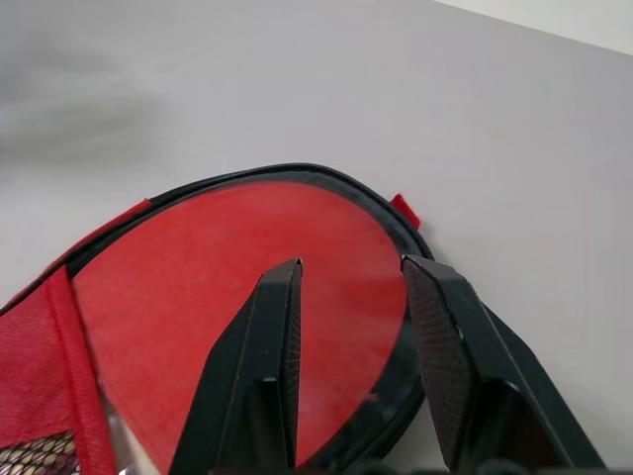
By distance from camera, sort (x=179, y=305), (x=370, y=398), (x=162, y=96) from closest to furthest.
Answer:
(x=370, y=398) < (x=179, y=305) < (x=162, y=96)

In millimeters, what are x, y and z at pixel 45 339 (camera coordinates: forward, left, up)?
(167, 115, -44)

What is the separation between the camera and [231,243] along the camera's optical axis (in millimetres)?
174

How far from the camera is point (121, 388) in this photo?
15.8cm

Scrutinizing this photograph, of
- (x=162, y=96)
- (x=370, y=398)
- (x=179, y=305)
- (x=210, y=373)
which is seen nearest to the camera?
(x=210, y=373)

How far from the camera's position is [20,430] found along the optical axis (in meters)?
0.144

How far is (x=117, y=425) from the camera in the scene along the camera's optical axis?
0.150 meters

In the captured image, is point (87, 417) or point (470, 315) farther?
point (87, 417)

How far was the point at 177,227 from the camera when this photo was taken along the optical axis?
0.205m

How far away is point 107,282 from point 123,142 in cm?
13.7

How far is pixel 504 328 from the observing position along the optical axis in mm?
70

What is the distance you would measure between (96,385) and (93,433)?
2.0cm

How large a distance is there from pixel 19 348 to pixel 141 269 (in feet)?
0.192

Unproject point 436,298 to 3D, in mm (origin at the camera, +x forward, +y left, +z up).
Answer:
(76, -25, -12)

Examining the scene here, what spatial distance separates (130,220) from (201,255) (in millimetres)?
65

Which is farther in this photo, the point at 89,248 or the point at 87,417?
the point at 89,248

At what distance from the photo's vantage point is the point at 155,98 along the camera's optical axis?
321 millimetres

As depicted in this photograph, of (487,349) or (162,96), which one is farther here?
(162,96)

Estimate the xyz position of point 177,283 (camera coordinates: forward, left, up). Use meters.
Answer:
(0.174, 0.060, -0.020)

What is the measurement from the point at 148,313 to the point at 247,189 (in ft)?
0.267

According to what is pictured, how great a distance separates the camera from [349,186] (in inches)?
7.96

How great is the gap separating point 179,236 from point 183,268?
0.090 feet

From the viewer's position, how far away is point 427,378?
8.1 centimetres
